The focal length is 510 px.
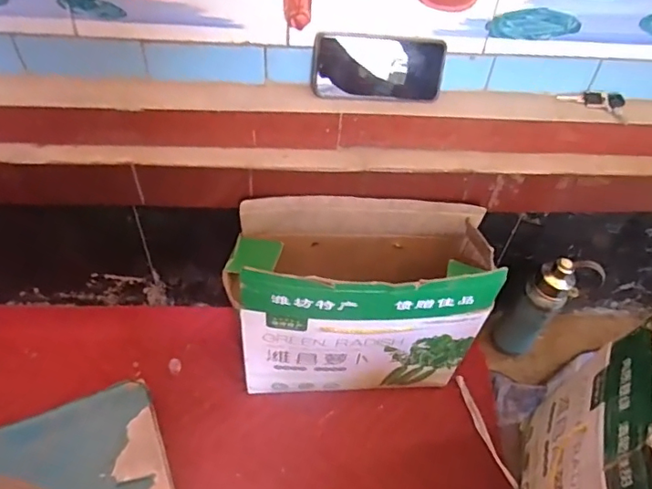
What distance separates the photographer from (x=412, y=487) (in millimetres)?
786

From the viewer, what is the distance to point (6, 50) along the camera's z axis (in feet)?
2.030

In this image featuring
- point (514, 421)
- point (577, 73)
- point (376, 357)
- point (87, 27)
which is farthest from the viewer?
point (514, 421)

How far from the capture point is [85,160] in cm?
65.0

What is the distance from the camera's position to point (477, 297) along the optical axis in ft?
2.223

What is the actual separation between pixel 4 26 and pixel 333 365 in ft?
1.997

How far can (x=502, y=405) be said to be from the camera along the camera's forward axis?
2.885 ft

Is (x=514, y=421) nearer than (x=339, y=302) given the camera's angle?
No

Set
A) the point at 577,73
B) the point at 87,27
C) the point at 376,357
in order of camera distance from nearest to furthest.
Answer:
the point at 87,27
the point at 577,73
the point at 376,357

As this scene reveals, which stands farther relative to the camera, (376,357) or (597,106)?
(376,357)

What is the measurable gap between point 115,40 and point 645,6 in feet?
2.056

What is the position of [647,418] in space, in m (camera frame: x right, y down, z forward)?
(0.330, 0.178, 0.521)

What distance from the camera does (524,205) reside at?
2.494 ft

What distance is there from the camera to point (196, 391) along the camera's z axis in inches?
34.96

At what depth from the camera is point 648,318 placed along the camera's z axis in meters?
1.023

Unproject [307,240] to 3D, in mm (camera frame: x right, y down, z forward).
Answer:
(-28, -6, 788)

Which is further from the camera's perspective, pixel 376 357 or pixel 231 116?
pixel 376 357

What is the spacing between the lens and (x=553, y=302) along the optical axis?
32.61 inches

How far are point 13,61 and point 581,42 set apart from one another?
2.275 ft

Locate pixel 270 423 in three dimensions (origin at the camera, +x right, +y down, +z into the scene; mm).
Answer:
(-91, 293, 842)

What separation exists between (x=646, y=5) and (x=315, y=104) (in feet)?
1.334

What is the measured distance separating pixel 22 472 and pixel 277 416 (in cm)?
36.0

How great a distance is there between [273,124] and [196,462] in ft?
1.749
